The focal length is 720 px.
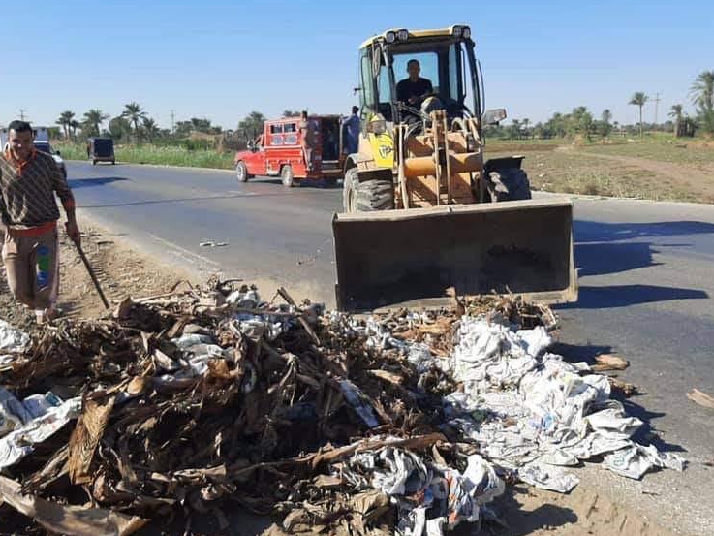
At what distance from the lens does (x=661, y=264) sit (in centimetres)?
935

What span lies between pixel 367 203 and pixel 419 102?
2.10m

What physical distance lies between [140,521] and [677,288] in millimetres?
6579

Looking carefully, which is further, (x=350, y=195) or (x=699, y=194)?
(x=699, y=194)

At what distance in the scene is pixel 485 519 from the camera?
138 inches

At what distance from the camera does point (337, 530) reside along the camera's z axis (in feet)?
11.3

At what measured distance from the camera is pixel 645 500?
3.65 meters

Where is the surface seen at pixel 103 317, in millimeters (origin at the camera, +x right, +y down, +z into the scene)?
(-1574, 306, 4454)

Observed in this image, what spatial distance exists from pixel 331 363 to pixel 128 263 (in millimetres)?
7211

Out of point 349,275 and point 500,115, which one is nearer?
point 349,275

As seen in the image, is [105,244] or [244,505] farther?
[105,244]

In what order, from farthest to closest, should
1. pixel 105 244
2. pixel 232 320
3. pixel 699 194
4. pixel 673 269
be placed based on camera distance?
pixel 699 194
pixel 105 244
pixel 673 269
pixel 232 320

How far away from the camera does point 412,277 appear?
23.8ft

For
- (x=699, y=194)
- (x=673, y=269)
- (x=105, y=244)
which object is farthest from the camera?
(x=699, y=194)

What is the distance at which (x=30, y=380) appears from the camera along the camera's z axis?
3979 mm

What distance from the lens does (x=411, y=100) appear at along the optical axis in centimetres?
976

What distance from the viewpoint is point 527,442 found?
13.9 ft

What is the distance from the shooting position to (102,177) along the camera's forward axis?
113 feet

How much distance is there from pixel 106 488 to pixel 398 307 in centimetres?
383

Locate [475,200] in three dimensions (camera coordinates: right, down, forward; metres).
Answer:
(1.40, -0.80, 8.54)

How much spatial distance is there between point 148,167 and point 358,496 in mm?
46294

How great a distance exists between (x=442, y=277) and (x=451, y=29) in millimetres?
4095

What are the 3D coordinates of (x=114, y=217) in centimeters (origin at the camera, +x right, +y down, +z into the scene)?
(-576, -120, 1705)
